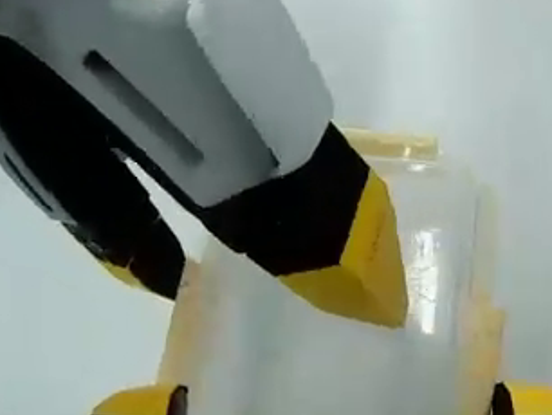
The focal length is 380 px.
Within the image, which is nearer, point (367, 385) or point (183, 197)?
point (183, 197)

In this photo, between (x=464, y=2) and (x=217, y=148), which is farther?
(x=464, y=2)

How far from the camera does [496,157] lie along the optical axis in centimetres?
18.8

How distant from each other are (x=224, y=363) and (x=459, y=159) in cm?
17.7

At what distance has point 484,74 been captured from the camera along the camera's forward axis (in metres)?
0.210

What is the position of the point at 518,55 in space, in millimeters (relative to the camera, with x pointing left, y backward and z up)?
(-160, -206, 107)

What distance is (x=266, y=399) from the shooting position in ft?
0.613

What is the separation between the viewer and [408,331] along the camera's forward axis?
0.173m

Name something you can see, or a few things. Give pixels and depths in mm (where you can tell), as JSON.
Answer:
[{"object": "yellow latches", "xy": [473, 378]}, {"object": "container", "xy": [332, 396], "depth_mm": 175}]

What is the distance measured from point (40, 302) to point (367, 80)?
1.072 feet

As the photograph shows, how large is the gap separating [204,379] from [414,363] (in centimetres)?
11.8

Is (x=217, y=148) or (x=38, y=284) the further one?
(x=38, y=284)

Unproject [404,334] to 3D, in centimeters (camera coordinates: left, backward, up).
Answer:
(-6.2, -17.3, -6.3)

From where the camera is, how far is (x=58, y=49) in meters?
0.049

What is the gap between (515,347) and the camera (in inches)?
5.86

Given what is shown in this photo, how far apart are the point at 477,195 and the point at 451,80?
0.084 metres

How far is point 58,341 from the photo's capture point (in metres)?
0.265

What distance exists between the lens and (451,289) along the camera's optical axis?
6.79 inches
